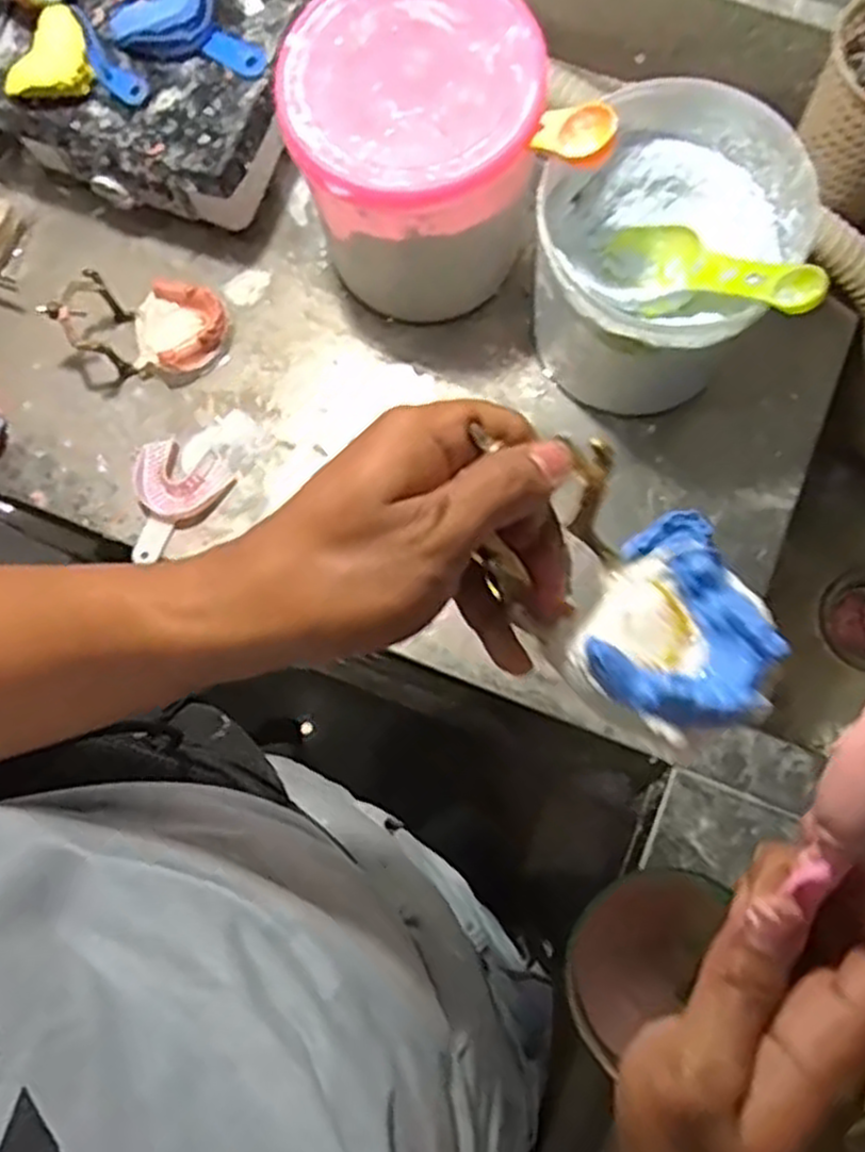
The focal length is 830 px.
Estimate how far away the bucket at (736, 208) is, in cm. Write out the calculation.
Edges: (674, 76), (672, 408)
Physical size ≈ 22.5 cm
Size in pixels = sqrt((674 - 672)^2 + (408 - 76)^2) = 332 px
Depth = focal length * physical size / size in pixels = 830 * 22.5 / 332 = 56.2 cm
